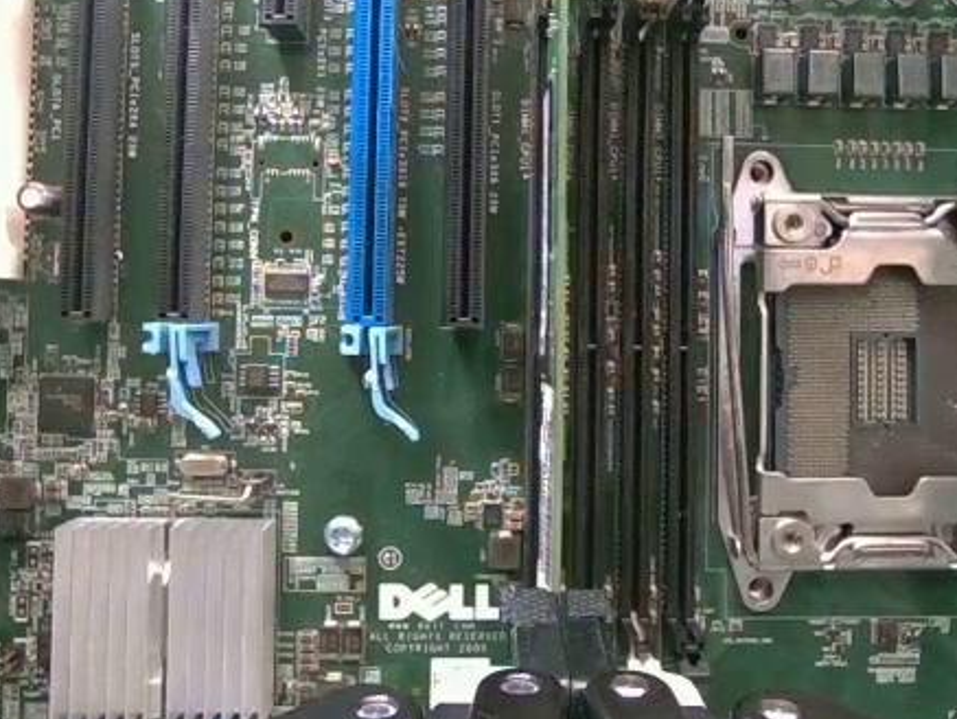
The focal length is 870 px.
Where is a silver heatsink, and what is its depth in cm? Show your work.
Pixel: (163, 601)
Edge pixels: (51, 623), (272, 623)
Size in the image = 272 - 51 = 221 px
Real size ≈ 4.5 cm
Distance from the camera = focal length * real size / size in the image = 870 * 4.5 / 221 = 17.7 cm
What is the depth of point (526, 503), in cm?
19.2
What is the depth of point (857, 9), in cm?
20.1
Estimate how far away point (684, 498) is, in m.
0.19
